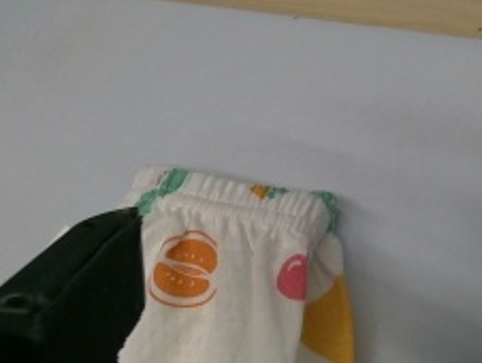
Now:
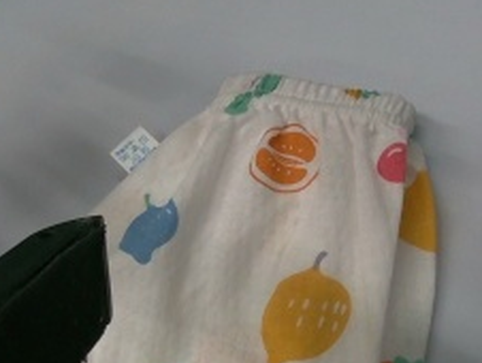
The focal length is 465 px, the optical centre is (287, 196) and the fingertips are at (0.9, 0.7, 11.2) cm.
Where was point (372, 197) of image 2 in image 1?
[269, 319]
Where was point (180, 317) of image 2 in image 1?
out of view
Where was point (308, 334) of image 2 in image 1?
out of view
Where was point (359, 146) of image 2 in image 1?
[259, 258]
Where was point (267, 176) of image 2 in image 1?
[166, 292]
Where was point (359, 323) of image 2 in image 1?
out of view
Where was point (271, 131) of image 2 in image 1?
[170, 241]
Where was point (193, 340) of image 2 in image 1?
out of view
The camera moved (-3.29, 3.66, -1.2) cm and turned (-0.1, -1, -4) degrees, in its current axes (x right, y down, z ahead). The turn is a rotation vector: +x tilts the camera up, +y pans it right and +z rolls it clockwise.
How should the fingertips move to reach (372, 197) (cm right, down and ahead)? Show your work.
Match in image 1: (269, 319)
Lens distortion: small
Corrected for the turn = (269, 319) rotated by (0.1, 1, 4) degrees = (269, 317)
Disparity in y = 317 − 197 = 120 px
Pixels from centre = 317 − 196 = 121 px
Depth = (focal length × move down − pixels from centre × move ahead) ÷ disparity = (465 × 3.66 − 121 × (-1.2)) ÷ 120 = (1701.9 − (-145.2)) ÷ 120 = 1847.1 ÷ 120 = 15.4 cm
Right of the camera = (x − centre x) × depth ÷ focal length = (372 − 287) × 15.4 ÷ 465 = 2.8 cm
Down from the camera = (y − centre y) × depth ÷ focal length = (197 − 196) × 15.4 ÷ 465 = 0.0 cm
From the fingertips = (right, down, depth) − fingertips = (2.8, 0.0, 15.4) − (0.9, 0.7, 11.2) = (1.9, -0.7, 4.2) cm
Between the fingers? no
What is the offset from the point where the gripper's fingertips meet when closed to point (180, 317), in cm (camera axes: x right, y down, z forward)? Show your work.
Match in image 1: out of view, so can't triangulate
Estimated depth ≈ 16.6 cm
Right of the camera = (x − centre x) × depth ÷ focal length = (180 − 287) × 16.6 ÷ 465 = -3.8 cm
Down from the camera = (y − centre y) × depth ÷ focal length = (317 − 196) × 16.6 ÷ 465 = 4.3 cm
From the fingertips = (right, down, depth) − fingertips = (-3.8, 4.3, 16.6) − (0.9, 0.7, 11.2) = (-4.7, 3.6, 5.4) cm
Between the fingers? no
